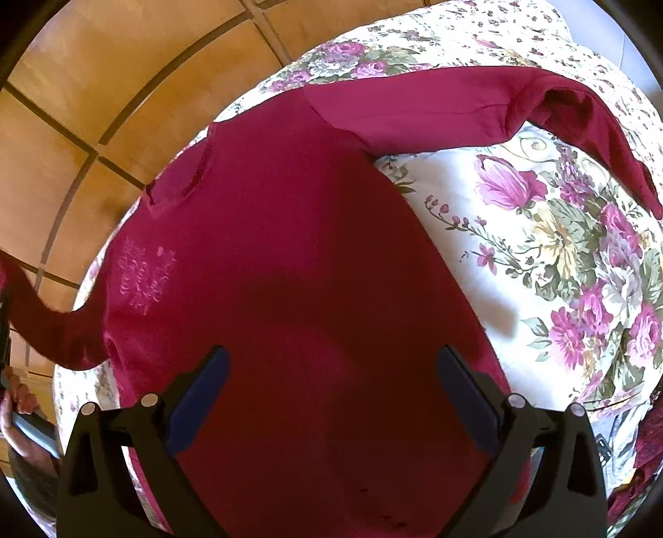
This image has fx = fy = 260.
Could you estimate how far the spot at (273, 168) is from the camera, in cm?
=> 20.5 centimeters
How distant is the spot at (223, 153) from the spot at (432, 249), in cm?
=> 23.7 centimeters
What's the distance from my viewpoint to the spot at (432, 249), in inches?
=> 5.8 inches
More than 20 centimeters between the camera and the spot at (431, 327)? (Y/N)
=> N
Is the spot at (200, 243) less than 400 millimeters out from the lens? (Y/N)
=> Y
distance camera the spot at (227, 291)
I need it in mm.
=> 175 millimeters
